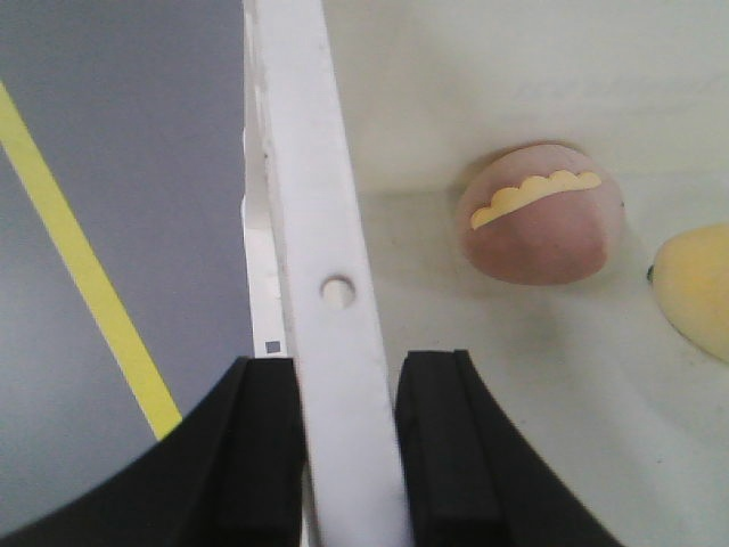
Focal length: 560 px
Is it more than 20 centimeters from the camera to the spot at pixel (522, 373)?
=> Yes.
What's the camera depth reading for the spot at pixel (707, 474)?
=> 31.4 centimeters.
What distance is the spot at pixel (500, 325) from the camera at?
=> 33.8 centimeters.
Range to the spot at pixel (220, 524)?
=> 7.3 centimeters.
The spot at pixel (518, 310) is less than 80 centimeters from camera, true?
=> Yes.
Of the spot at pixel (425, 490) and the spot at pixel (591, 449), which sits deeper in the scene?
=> The spot at pixel (591, 449).
